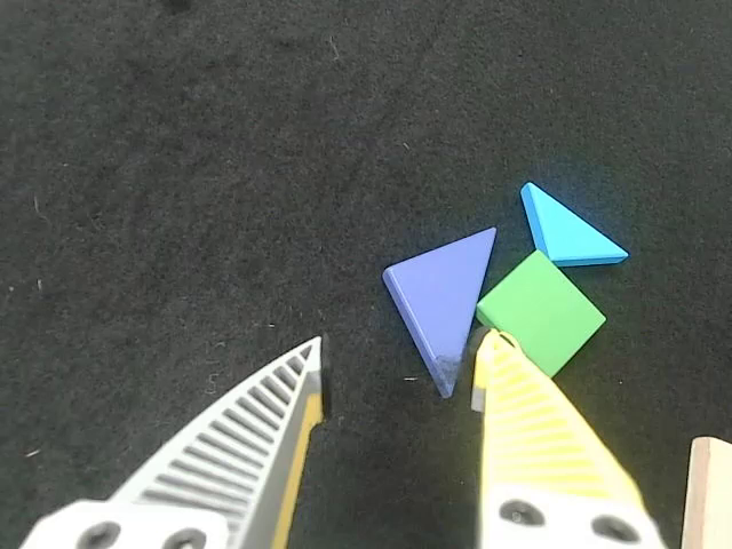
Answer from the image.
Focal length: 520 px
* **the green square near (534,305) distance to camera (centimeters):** 18.3
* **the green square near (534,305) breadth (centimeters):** 3.5
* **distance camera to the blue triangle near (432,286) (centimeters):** 17.9
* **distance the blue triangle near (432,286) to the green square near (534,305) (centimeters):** 3.7
